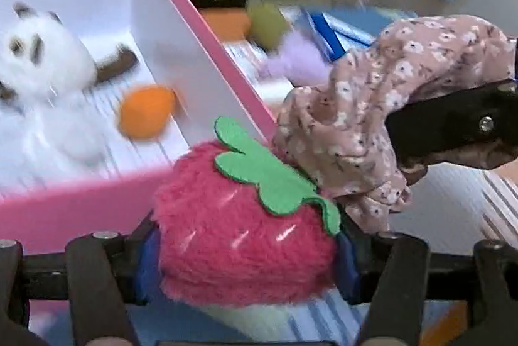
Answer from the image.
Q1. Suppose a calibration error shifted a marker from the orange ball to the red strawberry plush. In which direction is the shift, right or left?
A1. Right.

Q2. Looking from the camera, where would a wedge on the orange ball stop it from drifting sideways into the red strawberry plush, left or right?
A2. Right.

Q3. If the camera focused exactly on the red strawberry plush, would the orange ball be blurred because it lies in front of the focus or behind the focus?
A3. Behind the focus.

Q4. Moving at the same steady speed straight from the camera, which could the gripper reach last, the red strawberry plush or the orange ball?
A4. The orange ball.

